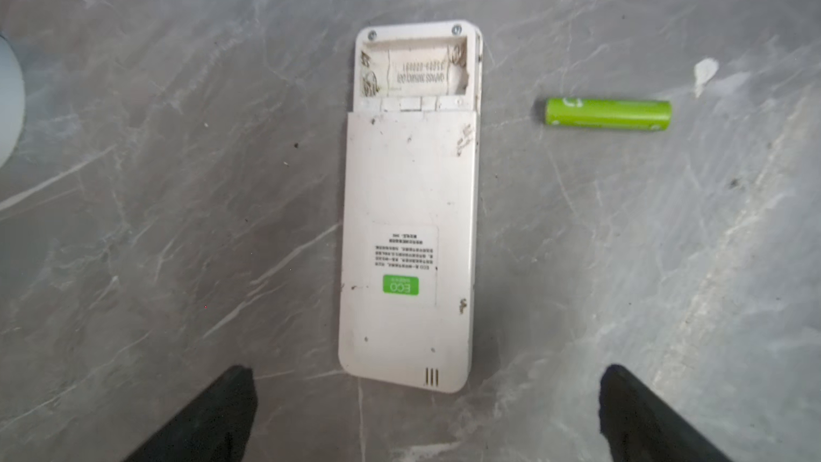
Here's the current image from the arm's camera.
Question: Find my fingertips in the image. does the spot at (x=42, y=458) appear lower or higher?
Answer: lower

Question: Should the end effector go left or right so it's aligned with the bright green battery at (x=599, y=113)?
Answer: right

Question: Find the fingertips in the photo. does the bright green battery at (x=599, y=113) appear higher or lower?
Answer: higher

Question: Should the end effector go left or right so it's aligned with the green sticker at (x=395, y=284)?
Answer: left

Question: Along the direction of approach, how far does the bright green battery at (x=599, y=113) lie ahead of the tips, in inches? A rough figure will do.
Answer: 3

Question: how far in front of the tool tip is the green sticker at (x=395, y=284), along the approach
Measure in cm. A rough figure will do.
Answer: 5

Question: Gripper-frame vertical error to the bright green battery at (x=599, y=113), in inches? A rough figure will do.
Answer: 2 up

